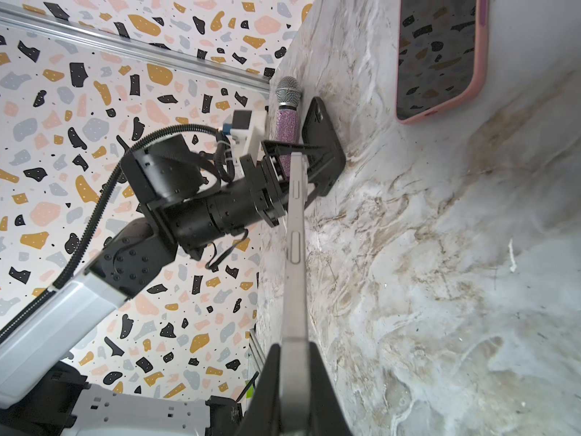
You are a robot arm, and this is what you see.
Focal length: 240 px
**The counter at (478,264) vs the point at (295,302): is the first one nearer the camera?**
no

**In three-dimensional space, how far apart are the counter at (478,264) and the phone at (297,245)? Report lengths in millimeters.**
140 mm

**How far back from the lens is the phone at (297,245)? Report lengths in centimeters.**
9.6 cm

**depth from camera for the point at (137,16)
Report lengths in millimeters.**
564 mm

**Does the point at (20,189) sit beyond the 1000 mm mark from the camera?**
no

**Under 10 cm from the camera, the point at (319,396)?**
yes

